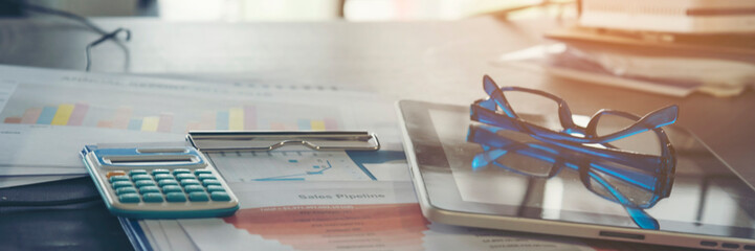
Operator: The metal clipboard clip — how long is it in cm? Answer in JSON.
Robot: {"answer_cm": 12.1}
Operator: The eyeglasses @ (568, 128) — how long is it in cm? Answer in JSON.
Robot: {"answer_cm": 13.3}
